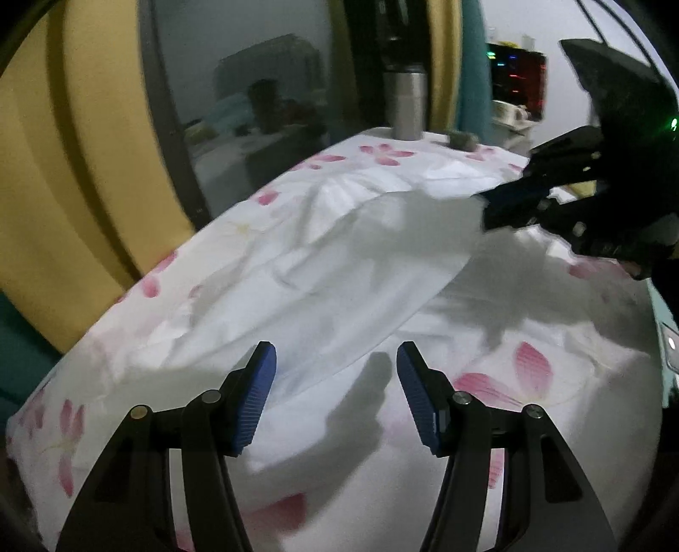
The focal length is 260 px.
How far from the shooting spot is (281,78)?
23.36 inches

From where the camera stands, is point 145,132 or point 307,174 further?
point 307,174

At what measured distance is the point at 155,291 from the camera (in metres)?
0.237

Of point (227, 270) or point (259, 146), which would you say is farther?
point (259, 146)

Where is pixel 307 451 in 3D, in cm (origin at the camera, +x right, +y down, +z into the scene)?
(-1.7, 9.9, 12.6)

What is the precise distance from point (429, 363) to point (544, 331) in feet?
0.336

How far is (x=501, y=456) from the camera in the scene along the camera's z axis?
103 mm

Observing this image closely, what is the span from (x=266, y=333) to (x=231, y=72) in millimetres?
632

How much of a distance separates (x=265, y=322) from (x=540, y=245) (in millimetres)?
272

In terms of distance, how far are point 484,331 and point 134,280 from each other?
1.193 feet

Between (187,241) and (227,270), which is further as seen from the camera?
(187,241)

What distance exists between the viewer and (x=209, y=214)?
1.244ft

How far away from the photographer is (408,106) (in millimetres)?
406

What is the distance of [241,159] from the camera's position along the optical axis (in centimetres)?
52.6

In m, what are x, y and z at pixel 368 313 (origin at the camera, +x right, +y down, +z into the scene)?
(0.021, 0.023, 0.172)

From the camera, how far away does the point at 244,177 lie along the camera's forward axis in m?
0.530

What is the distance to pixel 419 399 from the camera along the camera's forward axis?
0.280 feet
